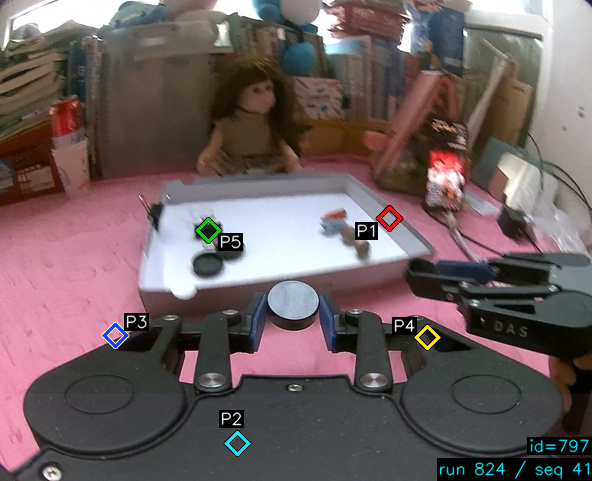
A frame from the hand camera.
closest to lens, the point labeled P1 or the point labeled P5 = point labeled P5
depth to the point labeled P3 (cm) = 18.8
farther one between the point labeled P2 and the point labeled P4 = point labeled P4
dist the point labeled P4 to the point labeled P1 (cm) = 30.6
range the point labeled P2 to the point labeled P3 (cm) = 21.1
